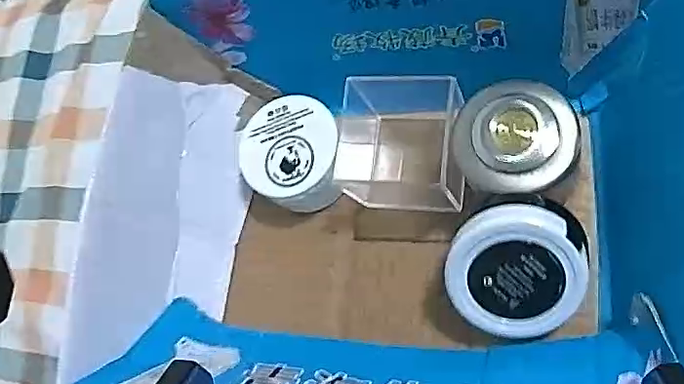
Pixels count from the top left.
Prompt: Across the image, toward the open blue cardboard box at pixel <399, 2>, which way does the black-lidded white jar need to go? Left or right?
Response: left

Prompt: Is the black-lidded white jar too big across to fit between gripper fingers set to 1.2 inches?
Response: yes

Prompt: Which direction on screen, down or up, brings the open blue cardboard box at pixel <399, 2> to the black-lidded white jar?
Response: down

